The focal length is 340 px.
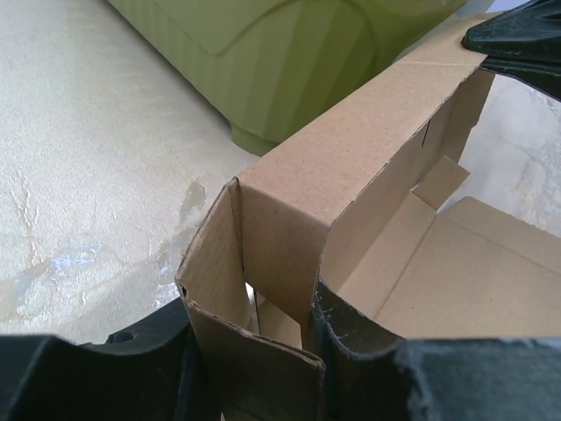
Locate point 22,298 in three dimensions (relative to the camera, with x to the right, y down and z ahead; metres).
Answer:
(-0.128, 0.041, 0.164)

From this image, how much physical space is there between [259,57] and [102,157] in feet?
0.395

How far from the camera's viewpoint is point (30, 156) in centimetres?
20.6

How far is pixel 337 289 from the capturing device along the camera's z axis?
21.4 centimetres

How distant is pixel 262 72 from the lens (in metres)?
0.199

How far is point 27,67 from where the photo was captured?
9.59 inches

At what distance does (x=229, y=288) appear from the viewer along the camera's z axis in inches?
4.05

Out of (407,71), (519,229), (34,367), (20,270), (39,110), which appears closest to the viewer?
(34,367)

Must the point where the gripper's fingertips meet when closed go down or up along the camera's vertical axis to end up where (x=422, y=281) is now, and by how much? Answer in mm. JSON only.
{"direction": "down", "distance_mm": 23}

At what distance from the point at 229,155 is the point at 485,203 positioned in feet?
0.776

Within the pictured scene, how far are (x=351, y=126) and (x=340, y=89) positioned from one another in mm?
117

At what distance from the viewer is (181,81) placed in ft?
0.930

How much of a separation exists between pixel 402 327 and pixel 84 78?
0.937 feet

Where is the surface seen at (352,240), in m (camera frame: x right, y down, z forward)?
(0.039, 0.016, 0.199)

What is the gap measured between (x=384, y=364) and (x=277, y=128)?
212 millimetres

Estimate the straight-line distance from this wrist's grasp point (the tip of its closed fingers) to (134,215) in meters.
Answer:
0.104

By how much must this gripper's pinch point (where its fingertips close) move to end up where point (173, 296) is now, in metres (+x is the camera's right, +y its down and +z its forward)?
(-0.053, 0.021, 0.038)

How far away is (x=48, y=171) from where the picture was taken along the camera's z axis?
20.4 cm

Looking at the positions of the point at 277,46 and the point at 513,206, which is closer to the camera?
the point at 277,46

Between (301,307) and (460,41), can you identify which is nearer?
(301,307)

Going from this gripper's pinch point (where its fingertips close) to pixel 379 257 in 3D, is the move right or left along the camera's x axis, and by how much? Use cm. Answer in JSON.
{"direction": "right", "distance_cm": 7.4}

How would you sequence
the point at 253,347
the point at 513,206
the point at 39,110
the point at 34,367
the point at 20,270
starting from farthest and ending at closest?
the point at 513,206 → the point at 39,110 → the point at 20,270 → the point at 253,347 → the point at 34,367

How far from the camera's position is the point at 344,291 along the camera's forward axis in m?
0.216

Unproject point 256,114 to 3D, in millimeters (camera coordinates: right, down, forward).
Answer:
(-20, -65, 226)

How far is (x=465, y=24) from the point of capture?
7.83 inches

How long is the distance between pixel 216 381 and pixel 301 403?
2.6 cm

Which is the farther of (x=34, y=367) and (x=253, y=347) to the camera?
(x=253, y=347)
